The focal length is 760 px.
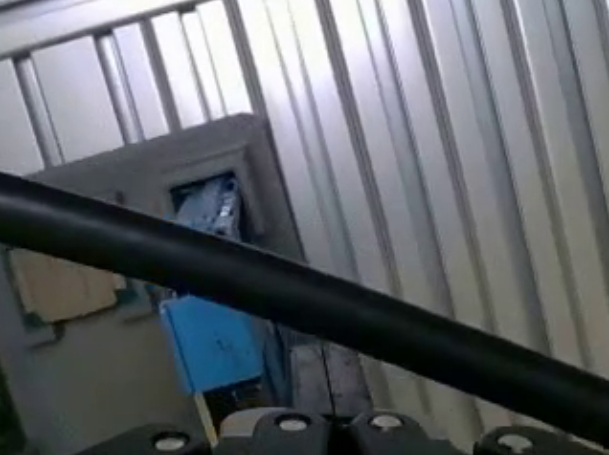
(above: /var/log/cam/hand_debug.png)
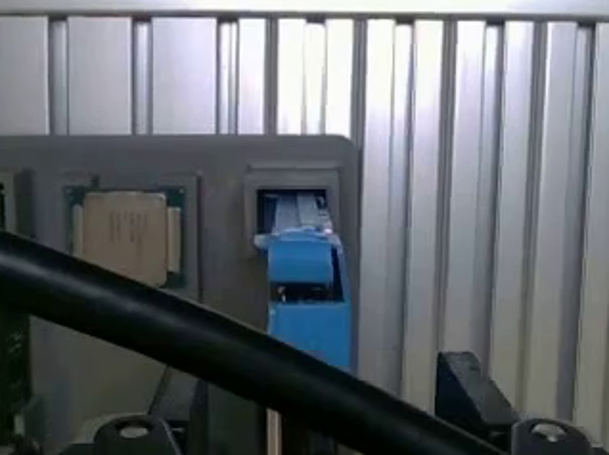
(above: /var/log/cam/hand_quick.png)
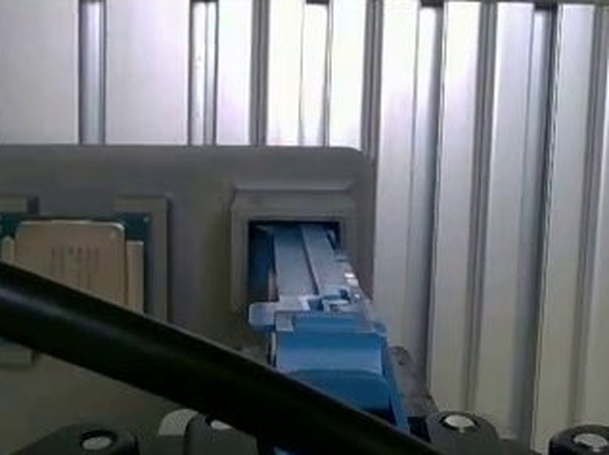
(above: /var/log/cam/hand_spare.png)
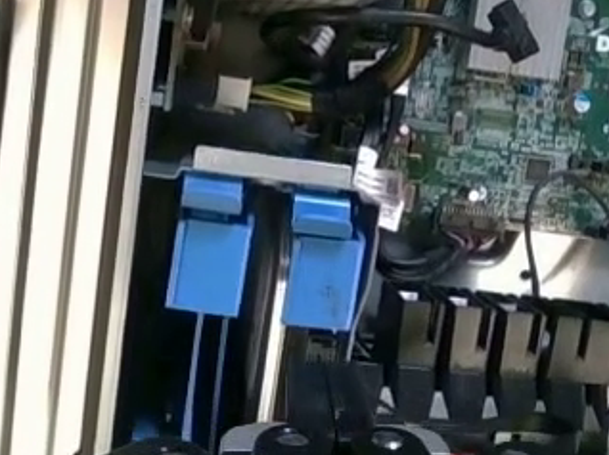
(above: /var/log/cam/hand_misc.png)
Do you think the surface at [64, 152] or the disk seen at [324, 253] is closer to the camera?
The disk seen at [324, 253].

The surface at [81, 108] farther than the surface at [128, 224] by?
About 157 mm.

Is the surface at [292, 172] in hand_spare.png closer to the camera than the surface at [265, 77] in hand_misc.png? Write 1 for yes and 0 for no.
1

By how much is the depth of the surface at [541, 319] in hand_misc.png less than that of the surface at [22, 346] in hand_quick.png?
46 mm.

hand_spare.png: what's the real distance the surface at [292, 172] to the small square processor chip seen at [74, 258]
About 79 mm.

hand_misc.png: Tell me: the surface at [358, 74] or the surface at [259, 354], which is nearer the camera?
The surface at [259, 354].

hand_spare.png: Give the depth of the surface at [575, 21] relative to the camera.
About 266 mm.

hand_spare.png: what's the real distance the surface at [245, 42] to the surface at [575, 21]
About 117 mm.

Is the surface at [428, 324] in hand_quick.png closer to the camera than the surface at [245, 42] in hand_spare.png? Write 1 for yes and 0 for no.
0

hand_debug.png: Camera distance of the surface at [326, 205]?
About 353 mm.

